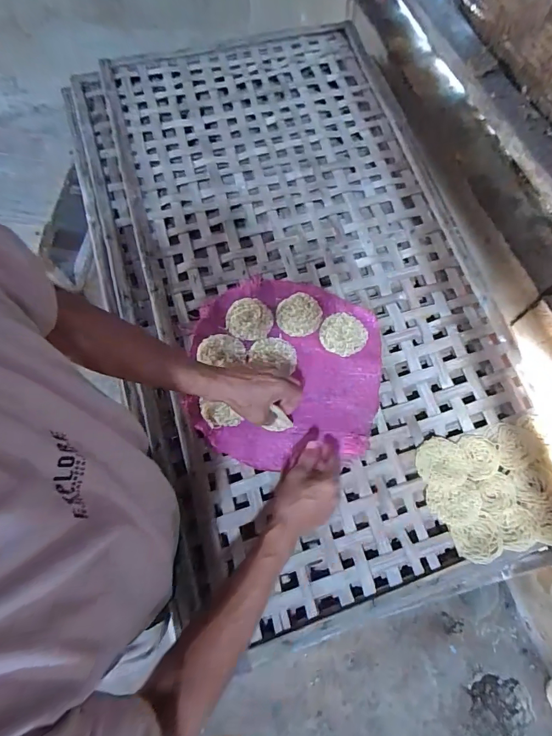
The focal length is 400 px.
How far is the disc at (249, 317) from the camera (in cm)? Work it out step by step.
Endpoints: (225, 319), (273, 319)
Actual span: about 8.6 cm
Span in the image = 273 - 225 = 48 px
Distance from the camera = focal length * actual span / span in the image = 400 * 8.6 / 48 = 71.7 cm
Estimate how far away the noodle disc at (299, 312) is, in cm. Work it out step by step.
Endpoints: (275, 314), (323, 314)
Actual span: about 8.5 cm
Span in the image = 323 - 275 = 48 px
Distance from the camera = focal length * actual span / span in the image = 400 * 8.5 / 48 = 70.8 cm
